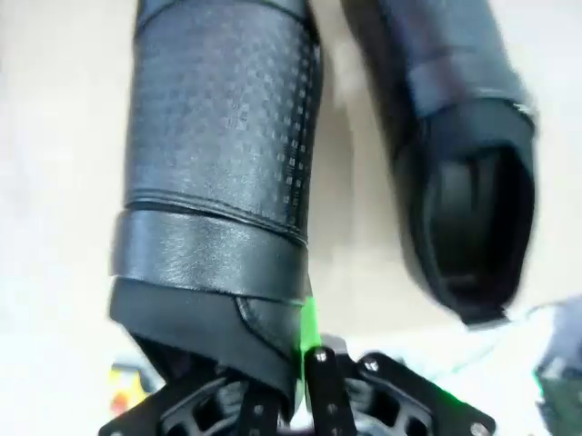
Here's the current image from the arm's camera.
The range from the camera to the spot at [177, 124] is 8.7 centimetres.
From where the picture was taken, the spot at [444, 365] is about 47.6 centimetres away.
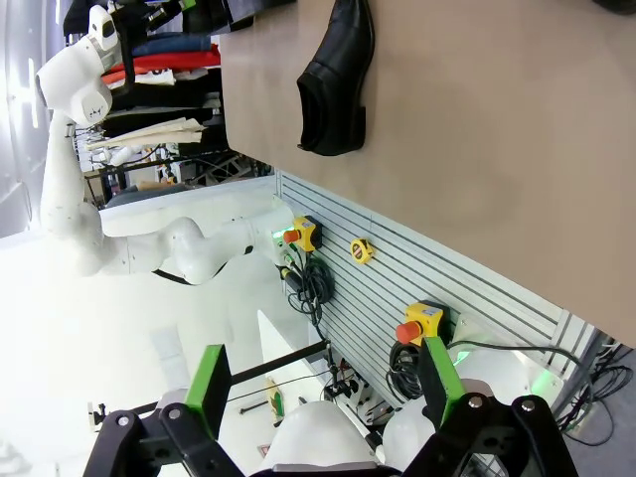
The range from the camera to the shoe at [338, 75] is 47.1 centimetres.
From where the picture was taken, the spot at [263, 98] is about 84.3 centimetres away.
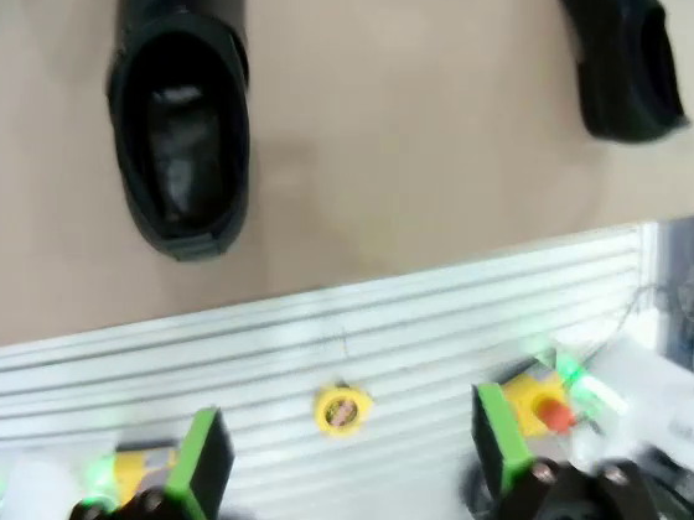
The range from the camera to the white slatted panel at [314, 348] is 49.3 centimetres.
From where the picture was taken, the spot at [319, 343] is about 49.4 centimetres away.
